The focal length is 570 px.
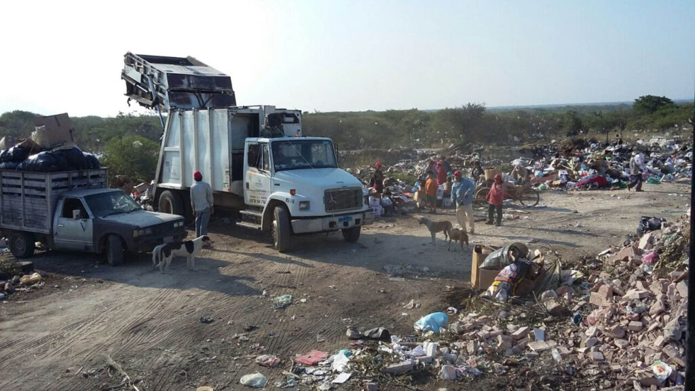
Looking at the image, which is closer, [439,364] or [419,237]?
[439,364]

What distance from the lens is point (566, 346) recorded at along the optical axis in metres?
6.31

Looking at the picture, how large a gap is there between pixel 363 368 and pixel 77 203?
7335 millimetres

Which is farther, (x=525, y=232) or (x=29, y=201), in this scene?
(x=525, y=232)

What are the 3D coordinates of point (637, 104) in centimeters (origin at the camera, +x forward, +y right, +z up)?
(5153, 2607, 820)

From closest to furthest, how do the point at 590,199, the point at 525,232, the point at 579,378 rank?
the point at 579,378 < the point at 525,232 < the point at 590,199

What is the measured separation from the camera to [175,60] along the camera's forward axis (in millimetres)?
15875

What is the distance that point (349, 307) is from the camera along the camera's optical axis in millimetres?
8141

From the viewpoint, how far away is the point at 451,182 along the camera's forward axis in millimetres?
16953

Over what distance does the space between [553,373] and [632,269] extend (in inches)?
104

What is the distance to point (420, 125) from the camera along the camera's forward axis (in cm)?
4300

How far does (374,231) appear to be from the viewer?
13812 millimetres

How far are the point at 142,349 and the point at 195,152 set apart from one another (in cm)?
719

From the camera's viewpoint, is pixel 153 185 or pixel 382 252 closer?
pixel 382 252

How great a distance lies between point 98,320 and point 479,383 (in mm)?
4970

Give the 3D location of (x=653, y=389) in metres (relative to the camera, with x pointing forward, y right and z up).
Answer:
(5.18, 2.77, -1.76)

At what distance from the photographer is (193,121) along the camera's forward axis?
514 inches

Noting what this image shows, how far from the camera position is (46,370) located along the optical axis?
6008 mm

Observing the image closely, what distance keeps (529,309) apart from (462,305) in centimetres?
106

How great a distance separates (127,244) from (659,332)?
8403 millimetres

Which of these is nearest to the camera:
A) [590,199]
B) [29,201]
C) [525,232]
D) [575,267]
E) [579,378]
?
[579,378]

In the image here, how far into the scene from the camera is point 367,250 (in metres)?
11.6

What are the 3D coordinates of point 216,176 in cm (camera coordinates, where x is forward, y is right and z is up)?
(1276, -292, 42)
